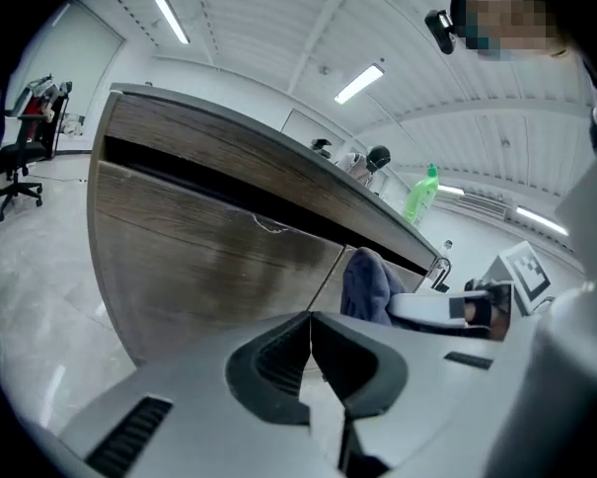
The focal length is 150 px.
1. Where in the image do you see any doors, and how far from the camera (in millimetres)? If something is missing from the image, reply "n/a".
x=328, y=275, 248 mm
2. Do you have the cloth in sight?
yes
